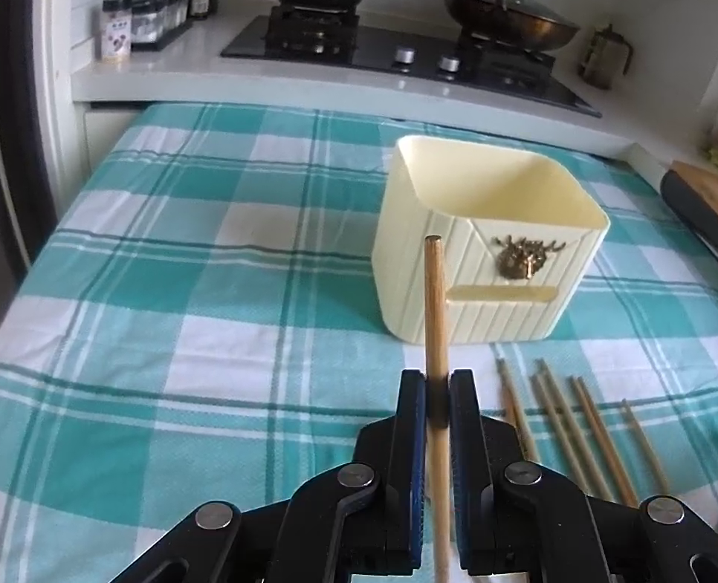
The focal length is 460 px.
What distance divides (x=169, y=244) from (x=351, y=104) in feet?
1.301

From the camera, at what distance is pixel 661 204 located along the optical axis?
0.671 m

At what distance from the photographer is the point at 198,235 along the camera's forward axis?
0.433m

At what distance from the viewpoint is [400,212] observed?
338 mm

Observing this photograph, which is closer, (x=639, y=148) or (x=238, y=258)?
(x=238, y=258)

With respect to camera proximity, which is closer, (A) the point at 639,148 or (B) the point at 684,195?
(B) the point at 684,195

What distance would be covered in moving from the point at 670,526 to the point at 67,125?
0.839m

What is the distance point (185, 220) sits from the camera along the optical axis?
44.9 centimetres

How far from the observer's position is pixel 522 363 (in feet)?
1.208

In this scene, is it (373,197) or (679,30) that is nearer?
(373,197)

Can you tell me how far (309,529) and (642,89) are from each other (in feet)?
4.230

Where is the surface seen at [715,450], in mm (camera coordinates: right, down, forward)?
(313, 152, 304)

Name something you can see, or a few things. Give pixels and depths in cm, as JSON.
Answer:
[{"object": "cream bin", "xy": [482, 252], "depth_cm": 30.7}, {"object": "chopstick", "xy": [434, 310], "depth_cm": 12.8}]

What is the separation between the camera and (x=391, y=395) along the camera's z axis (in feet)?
1.081

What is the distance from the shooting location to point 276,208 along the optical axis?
48.3 centimetres

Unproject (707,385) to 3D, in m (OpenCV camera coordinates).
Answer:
(0.349, 0.104, 0.363)

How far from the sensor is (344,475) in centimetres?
8.2

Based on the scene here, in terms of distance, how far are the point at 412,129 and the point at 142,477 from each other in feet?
1.987
